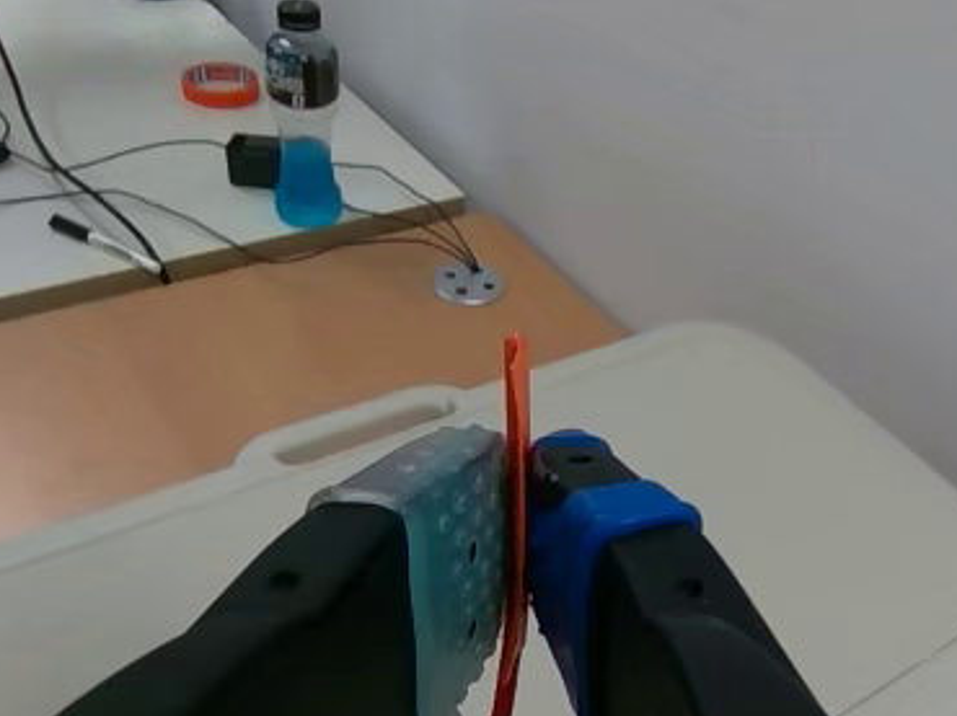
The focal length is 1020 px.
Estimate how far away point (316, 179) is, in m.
1.059
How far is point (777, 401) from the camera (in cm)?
63.0
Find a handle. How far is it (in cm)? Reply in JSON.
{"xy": [322, 438], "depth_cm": 55.2}
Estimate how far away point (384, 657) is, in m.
0.097
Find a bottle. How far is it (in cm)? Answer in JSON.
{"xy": [303, 71], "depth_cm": 96.2}
